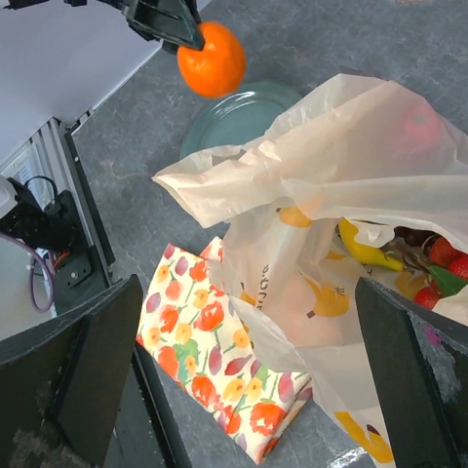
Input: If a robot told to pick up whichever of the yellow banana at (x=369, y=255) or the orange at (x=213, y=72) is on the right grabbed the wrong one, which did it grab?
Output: the orange
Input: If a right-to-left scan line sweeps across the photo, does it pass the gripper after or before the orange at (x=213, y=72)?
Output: before
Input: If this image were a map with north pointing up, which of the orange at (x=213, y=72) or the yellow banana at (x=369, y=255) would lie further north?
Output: the orange
